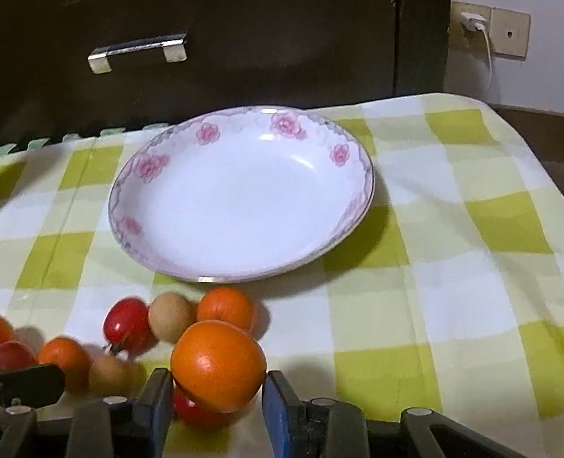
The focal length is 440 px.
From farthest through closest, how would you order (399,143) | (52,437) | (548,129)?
(548,129) > (399,143) > (52,437)

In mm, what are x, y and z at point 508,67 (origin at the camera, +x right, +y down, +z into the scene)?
(452, -323, 751)

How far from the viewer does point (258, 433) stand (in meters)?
0.21

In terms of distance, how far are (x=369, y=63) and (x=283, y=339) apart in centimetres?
26.1

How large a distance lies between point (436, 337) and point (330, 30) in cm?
26.4

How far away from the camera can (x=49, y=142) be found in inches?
16.93

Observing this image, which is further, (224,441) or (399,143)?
(399,143)

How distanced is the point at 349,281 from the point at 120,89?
0.29m

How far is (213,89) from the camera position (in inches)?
15.73

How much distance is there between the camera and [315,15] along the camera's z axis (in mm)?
349

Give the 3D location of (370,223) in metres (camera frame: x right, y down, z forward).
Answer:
(0.062, -0.005, 0.307)

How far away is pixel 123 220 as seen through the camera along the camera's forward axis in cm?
28.9

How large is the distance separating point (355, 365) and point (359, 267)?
0.226 ft

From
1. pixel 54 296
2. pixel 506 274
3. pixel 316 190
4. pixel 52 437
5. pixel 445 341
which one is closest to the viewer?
pixel 52 437

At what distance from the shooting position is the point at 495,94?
2.603 feet

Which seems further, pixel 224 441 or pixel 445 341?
pixel 445 341

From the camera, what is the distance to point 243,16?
0.35 metres

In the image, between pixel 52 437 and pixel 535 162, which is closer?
pixel 52 437

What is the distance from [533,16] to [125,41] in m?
0.74

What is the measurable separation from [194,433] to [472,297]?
0.18 m

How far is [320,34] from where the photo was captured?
1.183 feet

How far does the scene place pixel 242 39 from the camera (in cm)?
36.5

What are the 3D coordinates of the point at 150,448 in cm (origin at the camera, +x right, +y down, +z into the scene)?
(-2.9, 5.0, 8.9)
